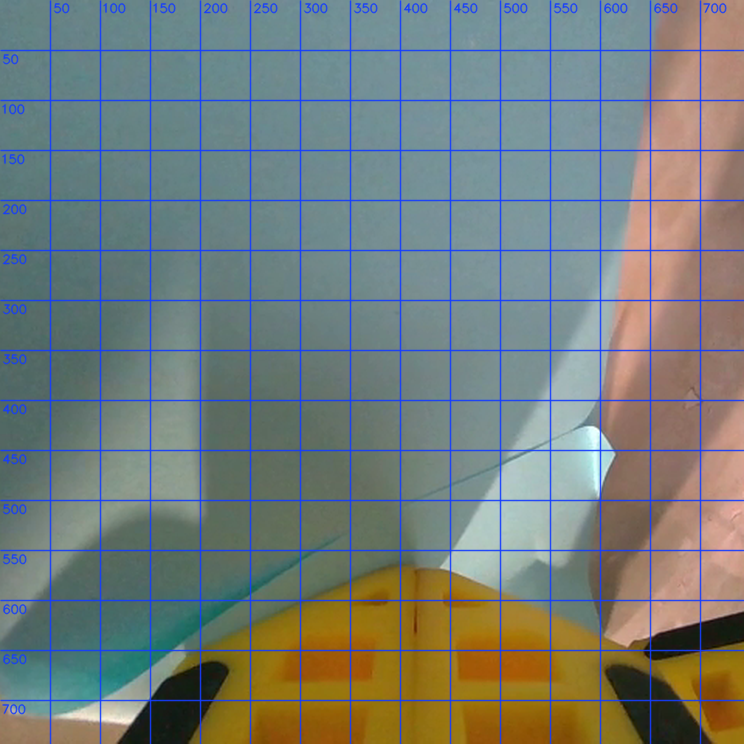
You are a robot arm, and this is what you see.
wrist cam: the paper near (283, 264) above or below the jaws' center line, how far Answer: Up by 0.055 m
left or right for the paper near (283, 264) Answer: Left
